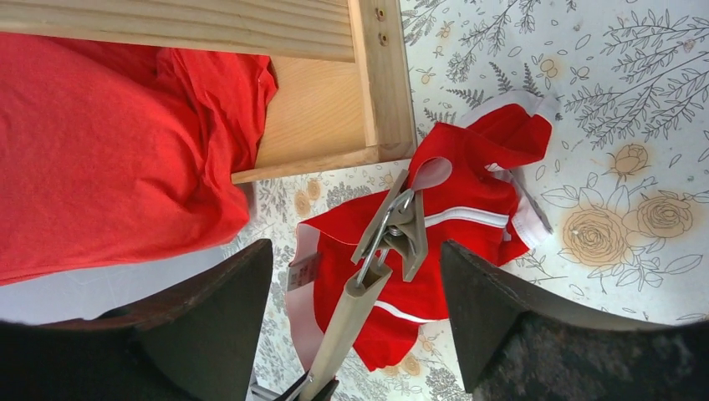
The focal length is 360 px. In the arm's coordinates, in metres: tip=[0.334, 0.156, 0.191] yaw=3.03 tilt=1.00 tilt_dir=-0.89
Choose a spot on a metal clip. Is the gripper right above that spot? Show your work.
Metal clip: pixel (395, 231)
Spot straight below the gripper: (367, 243)
Offset right in the picture ≈ 0.006 m
Offset up in the picture ≈ 0.004 m
Picture right, in the arm's axes = (cos(yaw), sin(yaw)) = (cos(3.03), sin(3.03)) = (-0.994, 0.111)
Picture up, in the arm's axes = (-sin(yaw), cos(yaw)) = (-0.111, -0.994)
Move = offset right × picture right + offset up × picture up = 0.006 × (-0.994, 0.111) + 0.004 × (-0.111, -0.994) = (-0.006, -0.003) m
New position = tip + move = (0.334, 0.156) + (-0.006, -0.003) = (0.328, 0.153) m
Length of the move = √((-0.006)² + (-0.003)²) = 0.007 m
Lined up (within 0.02 m)? 0.007 < 0.02, so yes
